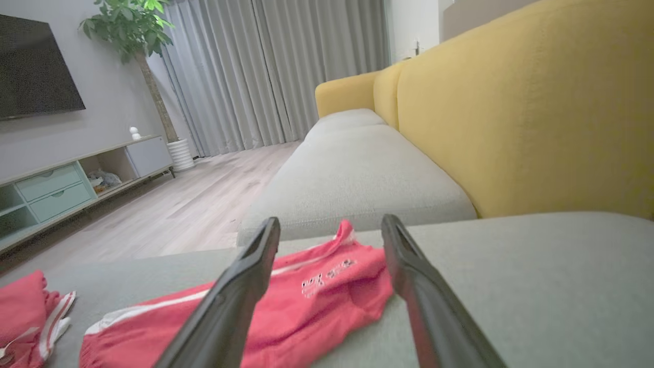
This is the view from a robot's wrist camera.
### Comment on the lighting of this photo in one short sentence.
The scene is brightly and evenly lit, with soft shadows.

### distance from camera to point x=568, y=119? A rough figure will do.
38cm from the camera.

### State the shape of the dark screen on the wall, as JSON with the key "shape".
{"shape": "rectangular"}

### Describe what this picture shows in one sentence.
A gripper reaches over red garments with white trim lying on a grey and yellow sofa, in a living room with a TV, a low cabinet, a potted plant and grey curtains.

